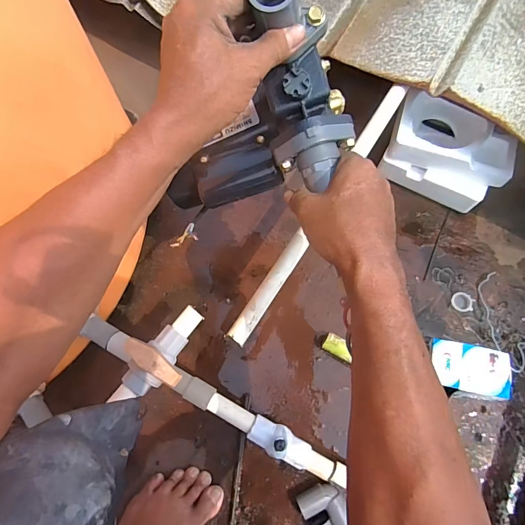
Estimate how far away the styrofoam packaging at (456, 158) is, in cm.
71.5
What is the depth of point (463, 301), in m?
0.68
